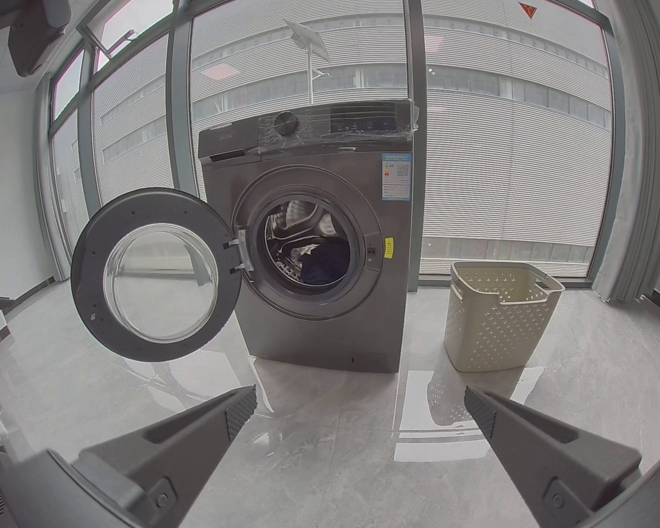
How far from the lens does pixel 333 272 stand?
69.7 cm

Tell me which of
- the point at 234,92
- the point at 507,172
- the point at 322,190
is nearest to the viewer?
the point at 322,190

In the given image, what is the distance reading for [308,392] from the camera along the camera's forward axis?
0.713 meters

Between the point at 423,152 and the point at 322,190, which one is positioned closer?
the point at 322,190

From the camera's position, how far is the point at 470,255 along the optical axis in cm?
124.4

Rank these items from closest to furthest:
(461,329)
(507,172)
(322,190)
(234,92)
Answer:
(322,190) < (461,329) < (507,172) < (234,92)

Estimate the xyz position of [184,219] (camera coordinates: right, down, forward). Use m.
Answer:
(-0.366, -0.112, 0.522)

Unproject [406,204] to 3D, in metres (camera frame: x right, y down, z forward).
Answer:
(0.181, -0.144, 0.514)

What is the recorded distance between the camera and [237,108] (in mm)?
1216

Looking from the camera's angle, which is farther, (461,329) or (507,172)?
(507,172)

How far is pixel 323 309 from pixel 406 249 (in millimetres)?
311

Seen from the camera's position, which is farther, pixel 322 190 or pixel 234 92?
pixel 234 92

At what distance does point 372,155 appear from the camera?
0.490 meters

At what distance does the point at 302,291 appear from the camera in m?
0.719

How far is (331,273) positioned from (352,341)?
0.236m

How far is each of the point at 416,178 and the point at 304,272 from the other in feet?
2.472

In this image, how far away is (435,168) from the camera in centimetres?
108.7

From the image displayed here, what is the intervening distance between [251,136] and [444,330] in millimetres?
1046

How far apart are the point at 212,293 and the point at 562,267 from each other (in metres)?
2.002

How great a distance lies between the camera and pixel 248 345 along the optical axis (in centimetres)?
85.3

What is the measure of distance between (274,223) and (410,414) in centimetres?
71.2

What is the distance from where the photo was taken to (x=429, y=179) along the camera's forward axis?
43.93 inches

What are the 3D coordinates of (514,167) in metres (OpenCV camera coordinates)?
(1.006, -0.558, 0.965)
